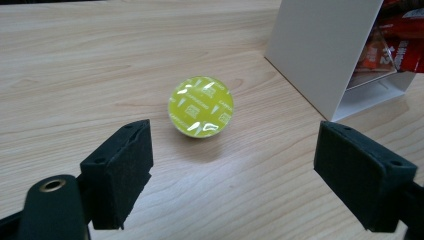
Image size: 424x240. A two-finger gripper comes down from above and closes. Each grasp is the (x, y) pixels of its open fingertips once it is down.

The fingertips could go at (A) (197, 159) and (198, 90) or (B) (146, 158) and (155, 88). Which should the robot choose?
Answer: A

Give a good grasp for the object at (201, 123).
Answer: [[157, 115], [241, 124]]

